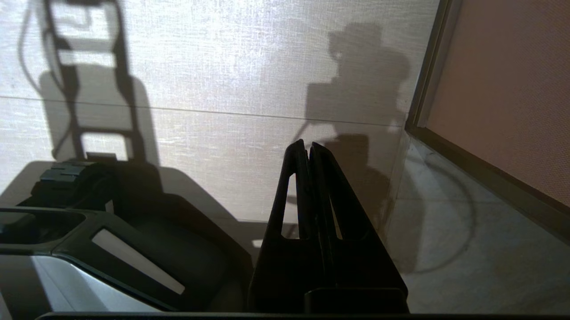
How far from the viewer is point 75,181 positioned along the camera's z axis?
1.287 feet

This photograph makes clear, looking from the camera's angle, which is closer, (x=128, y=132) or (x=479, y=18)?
(x=479, y=18)

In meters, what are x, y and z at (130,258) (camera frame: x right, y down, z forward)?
(-0.168, 0.107, 0.307)

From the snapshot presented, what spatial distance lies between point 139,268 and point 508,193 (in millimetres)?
371

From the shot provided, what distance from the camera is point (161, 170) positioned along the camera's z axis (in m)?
0.495

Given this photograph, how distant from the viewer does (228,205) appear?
51.9cm

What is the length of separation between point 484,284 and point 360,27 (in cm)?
58.2

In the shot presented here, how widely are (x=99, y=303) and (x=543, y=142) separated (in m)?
0.428

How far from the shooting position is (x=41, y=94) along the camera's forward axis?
0.448 metres

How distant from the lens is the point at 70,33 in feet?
1.359

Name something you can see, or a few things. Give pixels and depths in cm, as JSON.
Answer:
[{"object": "dark-framed reddish panel", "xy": [503, 89], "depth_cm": 28.1}]

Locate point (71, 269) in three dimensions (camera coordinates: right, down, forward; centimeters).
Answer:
(-19.9, 10.2, 26.3)

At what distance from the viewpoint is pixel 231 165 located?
49.0 centimetres

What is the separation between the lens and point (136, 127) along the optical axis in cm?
46.7

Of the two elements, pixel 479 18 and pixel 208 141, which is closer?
pixel 479 18

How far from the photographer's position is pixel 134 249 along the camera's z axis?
32.0cm

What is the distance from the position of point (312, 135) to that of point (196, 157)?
0.646ft

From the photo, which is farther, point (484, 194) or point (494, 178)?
point (484, 194)
